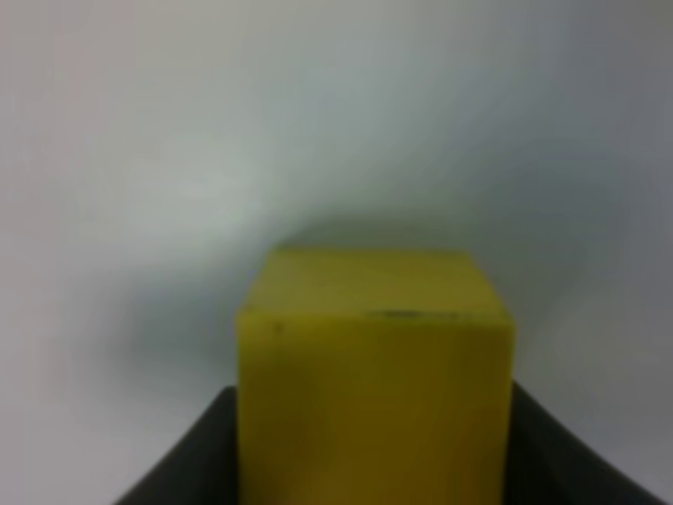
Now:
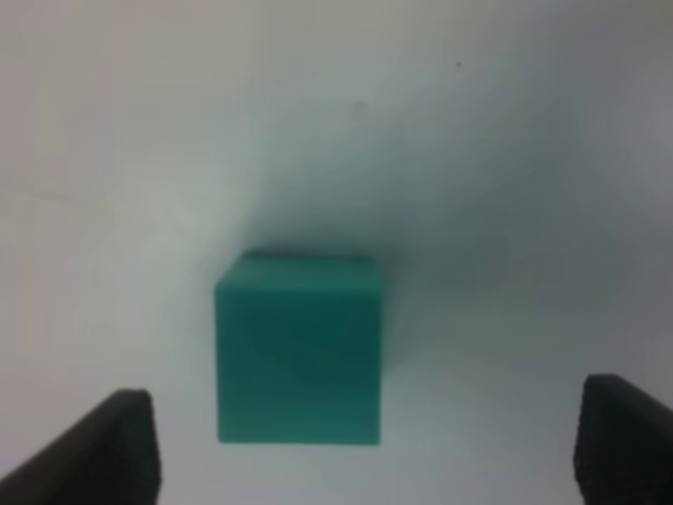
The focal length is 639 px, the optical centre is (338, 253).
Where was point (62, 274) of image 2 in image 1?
out of view
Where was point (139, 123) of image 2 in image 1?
out of view
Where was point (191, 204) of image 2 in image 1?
out of view
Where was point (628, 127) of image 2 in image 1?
out of view
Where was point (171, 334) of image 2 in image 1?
out of view
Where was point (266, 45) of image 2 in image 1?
out of view
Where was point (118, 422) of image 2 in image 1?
on the gripper
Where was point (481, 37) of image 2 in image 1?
out of view
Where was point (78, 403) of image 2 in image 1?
out of view
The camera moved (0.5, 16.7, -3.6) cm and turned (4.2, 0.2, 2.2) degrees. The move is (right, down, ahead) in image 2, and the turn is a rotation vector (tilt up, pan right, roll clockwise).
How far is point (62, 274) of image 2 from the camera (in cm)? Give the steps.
Match in image 1: out of view, so can't triangulate
Estimated depth ~ 18.6 cm
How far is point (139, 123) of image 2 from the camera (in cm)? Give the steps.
Match in image 1: out of view, so can't triangulate
Estimated depth ~ 17.9 cm
